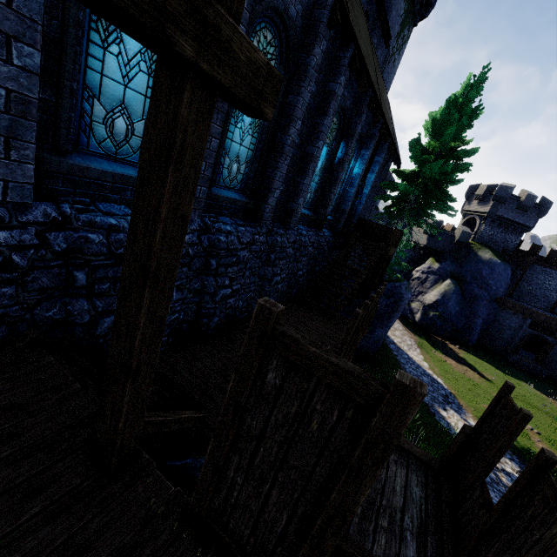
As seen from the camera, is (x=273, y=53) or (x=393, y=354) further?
(x=393, y=354)

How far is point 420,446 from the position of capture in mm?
13078

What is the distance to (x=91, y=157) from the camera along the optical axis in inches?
170

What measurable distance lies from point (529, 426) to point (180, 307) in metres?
24.3

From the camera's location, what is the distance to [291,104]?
7547 mm

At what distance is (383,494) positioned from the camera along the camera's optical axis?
15.6ft

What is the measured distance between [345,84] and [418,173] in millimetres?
11340

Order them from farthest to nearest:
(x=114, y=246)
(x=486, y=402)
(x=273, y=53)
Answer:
(x=486, y=402) > (x=273, y=53) > (x=114, y=246)

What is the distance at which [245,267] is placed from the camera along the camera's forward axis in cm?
817

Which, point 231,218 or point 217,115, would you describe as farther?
point 231,218

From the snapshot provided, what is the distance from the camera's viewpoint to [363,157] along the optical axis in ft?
47.0

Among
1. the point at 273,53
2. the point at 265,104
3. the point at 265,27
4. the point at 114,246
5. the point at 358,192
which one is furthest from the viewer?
the point at 358,192

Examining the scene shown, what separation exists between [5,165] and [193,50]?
3.17 meters

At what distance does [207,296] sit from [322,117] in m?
6.91

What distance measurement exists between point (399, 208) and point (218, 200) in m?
16.3

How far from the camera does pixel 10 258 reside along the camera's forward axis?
138 inches

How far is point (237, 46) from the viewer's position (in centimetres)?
172

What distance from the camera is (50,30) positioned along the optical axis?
3.36 metres

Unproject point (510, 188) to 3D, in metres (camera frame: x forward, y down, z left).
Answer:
(30.86, -9.98, -25.70)

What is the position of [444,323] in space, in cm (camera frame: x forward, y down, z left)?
(3038, 489, -1808)

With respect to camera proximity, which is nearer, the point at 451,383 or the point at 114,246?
the point at 114,246

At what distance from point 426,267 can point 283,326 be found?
121 feet

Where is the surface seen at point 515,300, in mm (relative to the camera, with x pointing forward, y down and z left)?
(32312, 2575, -27516)
